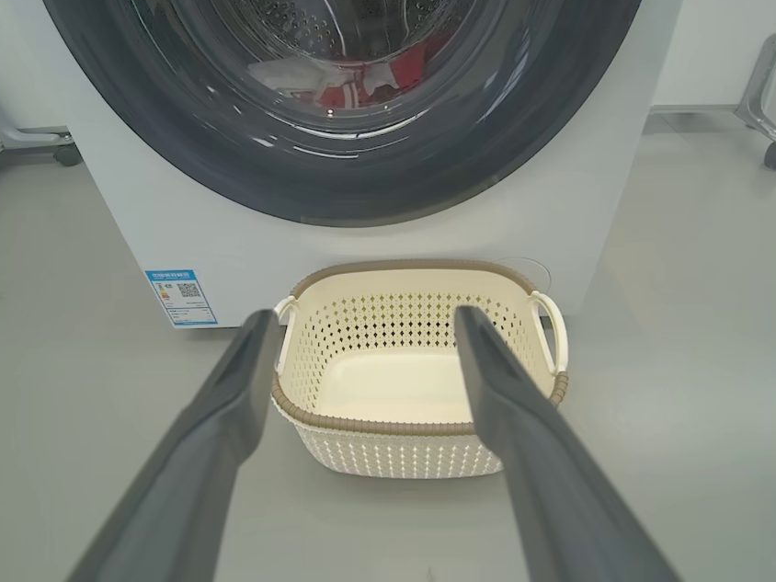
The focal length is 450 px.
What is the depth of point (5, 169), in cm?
112.8
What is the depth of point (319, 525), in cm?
45.8
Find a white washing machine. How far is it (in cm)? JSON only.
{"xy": [348, 91], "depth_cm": 45.8}
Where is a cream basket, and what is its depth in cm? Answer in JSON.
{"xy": [370, 387], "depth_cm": 57.5}
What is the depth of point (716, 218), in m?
0.81
